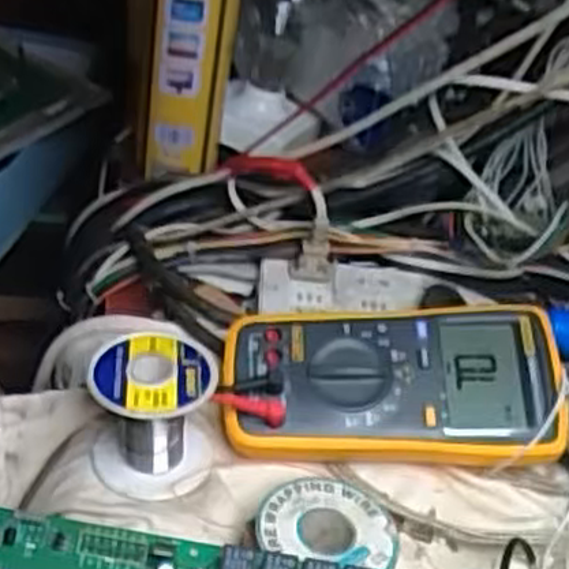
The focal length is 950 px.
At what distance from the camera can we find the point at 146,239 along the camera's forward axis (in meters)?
0.638

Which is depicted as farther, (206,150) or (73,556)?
(206,150)

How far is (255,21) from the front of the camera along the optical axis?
0.803 meters

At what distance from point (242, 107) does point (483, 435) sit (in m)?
0.367

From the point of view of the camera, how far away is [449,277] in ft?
2.117

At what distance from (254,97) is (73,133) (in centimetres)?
22.1

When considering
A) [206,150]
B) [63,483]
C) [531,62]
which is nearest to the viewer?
[63,483]

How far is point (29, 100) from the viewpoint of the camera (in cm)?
89.9

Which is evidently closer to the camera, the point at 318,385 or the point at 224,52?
the point at 318,385

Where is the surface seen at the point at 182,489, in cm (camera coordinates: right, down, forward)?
(-5.2, 10.6, 48.2)

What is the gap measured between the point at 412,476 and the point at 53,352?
235 millimetres

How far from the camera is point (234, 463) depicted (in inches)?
20.19

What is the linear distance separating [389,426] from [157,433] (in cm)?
12.3

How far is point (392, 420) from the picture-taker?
506 mm

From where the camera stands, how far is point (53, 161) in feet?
2.994

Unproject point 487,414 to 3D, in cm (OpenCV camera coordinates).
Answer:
(10.7, 6.9, 51.5)

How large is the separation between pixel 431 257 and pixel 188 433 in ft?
0.714

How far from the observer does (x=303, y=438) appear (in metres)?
0.500

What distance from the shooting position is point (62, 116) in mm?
901

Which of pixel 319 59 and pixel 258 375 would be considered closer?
pixel 258 375

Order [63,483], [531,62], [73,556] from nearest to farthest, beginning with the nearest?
[73,556]
[63,483]
[531,62]

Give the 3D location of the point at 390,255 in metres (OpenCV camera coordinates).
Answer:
(0.069, -0.018, 0.649)

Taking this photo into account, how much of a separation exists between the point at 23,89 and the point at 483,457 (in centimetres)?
59.0
